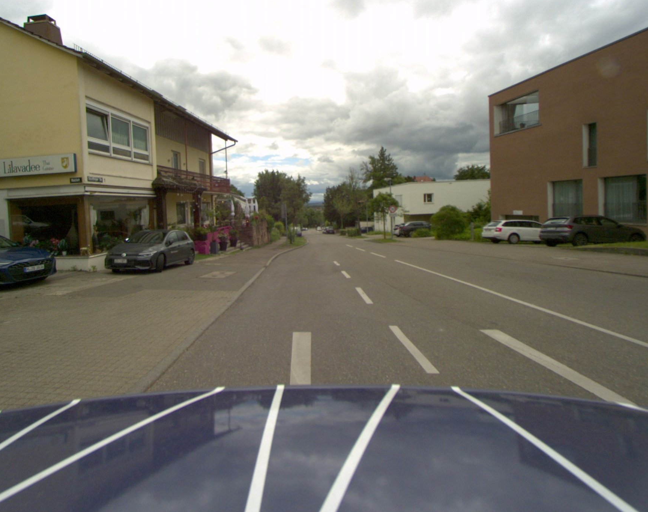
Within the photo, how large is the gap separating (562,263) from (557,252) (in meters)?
3.59

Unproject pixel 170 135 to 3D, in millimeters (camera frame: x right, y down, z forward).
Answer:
(-8986, -6943, 18132)

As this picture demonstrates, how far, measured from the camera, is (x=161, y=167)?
17.2 metres

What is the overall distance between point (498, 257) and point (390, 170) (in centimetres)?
6840

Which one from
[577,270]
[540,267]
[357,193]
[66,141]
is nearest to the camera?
[66,141]

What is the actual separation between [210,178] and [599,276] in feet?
61.1

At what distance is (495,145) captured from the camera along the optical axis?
28.1 meters

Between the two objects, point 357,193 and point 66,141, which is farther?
point 357,193

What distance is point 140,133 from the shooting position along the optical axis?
13456 millimetres

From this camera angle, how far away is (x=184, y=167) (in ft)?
65.2

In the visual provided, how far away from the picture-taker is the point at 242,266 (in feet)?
45.9

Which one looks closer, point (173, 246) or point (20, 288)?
point (20, 288)

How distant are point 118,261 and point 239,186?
64.5 metres

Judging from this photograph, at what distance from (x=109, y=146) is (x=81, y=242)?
12.0ft

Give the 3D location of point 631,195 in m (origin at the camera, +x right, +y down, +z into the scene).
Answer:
(16.48, -3.45, 20.64)

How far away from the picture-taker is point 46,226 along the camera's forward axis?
13824mm

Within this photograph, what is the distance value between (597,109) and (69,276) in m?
27.4

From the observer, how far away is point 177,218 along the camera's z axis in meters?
19.1

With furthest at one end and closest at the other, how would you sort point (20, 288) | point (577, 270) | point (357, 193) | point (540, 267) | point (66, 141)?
point (357, 193) → point (540, 267) → point (577, 270) → point (66, 141) → point (20, 288)

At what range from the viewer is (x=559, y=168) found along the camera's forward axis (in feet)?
76.9

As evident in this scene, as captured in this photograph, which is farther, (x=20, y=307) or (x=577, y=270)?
(x=577, y=270)

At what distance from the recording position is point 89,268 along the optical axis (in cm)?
1058

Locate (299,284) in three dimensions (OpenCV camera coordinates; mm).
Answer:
(-780, 745, 9583)
